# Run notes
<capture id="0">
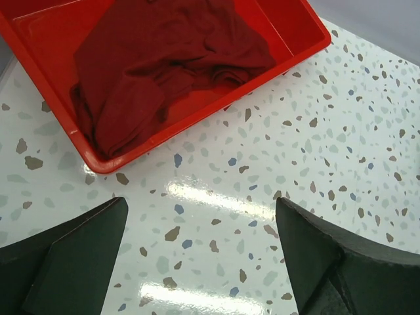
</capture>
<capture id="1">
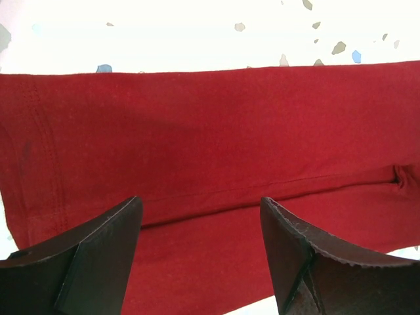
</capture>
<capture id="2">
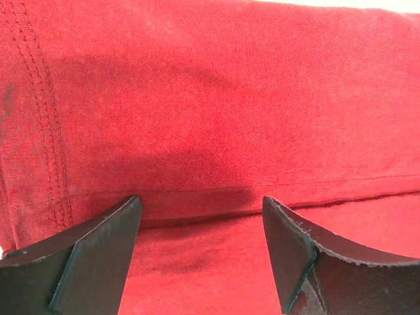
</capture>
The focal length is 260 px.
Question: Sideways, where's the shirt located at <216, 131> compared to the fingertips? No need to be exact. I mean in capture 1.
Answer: 1 centimeter to the right

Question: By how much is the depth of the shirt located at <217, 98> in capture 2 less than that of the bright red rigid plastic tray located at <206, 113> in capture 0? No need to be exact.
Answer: 19 centimeters

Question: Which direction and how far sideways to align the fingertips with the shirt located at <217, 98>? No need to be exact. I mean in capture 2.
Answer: 1 centimeter to the right

